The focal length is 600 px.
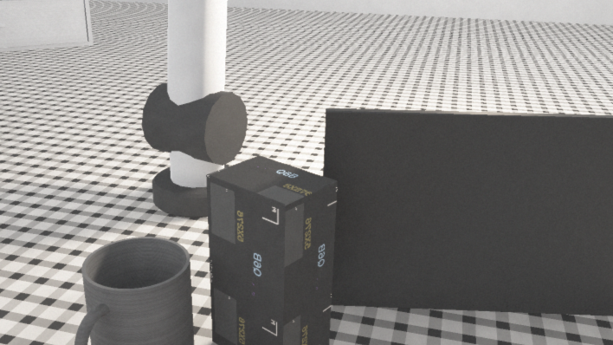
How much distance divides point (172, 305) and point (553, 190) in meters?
0.358

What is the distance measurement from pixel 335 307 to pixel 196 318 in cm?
14.5

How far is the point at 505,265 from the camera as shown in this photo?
0.608 metres

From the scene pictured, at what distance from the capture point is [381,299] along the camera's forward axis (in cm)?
63.3

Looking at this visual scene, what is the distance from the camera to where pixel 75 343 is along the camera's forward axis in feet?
1.495

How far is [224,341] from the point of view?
1.843 ft

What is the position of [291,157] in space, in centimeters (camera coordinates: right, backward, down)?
(-2.7, -105.2, -2.6)

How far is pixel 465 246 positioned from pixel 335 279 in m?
0.133

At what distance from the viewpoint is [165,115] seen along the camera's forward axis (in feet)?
2.612

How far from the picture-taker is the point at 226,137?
81.4 centimetres

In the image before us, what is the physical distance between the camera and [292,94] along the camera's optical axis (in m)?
1.450

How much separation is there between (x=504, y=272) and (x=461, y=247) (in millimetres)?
55

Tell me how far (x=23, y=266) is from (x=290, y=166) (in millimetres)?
371

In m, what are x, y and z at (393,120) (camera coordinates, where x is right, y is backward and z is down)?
(0.076, -0.532, -0.046)

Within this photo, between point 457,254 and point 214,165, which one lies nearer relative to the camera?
point 457,254

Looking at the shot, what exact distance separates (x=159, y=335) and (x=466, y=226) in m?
0.301

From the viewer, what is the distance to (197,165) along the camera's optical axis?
2.687 feet

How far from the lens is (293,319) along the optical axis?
509mm

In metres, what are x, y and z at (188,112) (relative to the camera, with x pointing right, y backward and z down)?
(-0.155, -0.783, -0.079)
